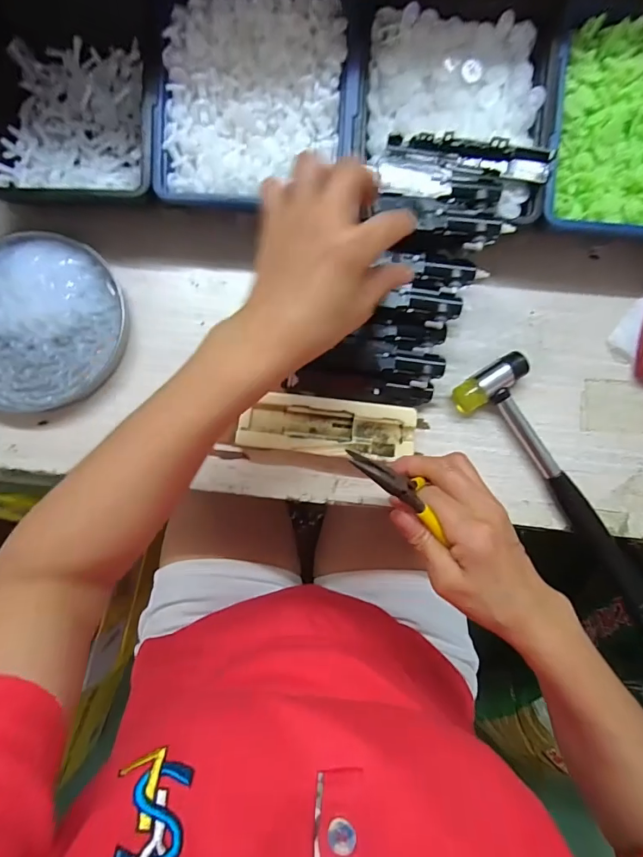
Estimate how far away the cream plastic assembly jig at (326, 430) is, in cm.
34.5
